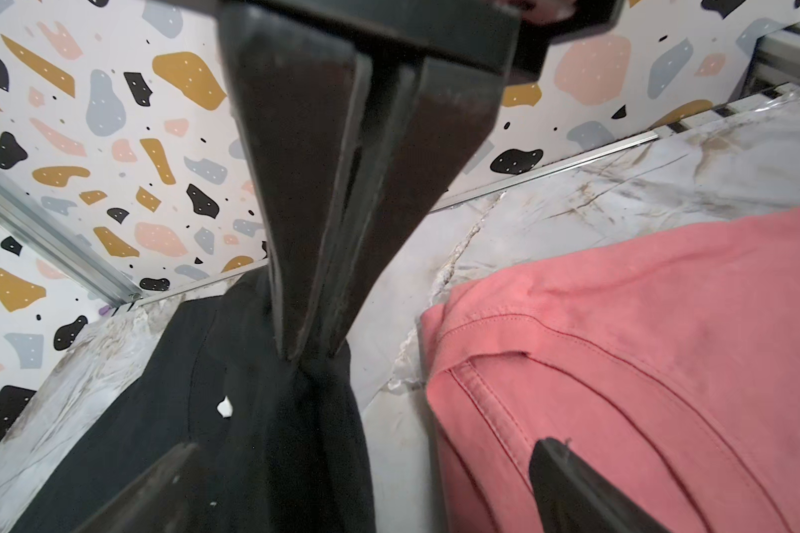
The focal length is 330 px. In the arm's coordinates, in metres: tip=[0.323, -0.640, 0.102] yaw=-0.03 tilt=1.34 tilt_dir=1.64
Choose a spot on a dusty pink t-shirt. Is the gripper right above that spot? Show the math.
Dusty pink t-shirt: pixel (665, 350)
Going straight down, the gripper lands at: (440, 528)
Error right in the image ≈ 0.109 m
Error up in the image ≈ 0.045 m
Image right, in the arm's axes = (cos(yaw), sin(yaw)) = (cos(-0.03), sin(-0.03)) = (1.000, -0.030)
Image up, in the arm's axes = (-sin(yaw), cos(yaw)) = (0.030, 1.000)
Move = error right · image right + error up · image up = 0.109 · (1.000, -0.030) + 0.045 · (0.030, 1.000) = (0.110, 0.042) m
Target = tip + move = (0.323, -0.640) + (0.110, 0.042) = (0.433, -0.598) m
Distance to move = √(0.110² + 0.042²) = 0.118 m
Lined up (within 0.02 m)? 0.118 ≥ 0.02, so no
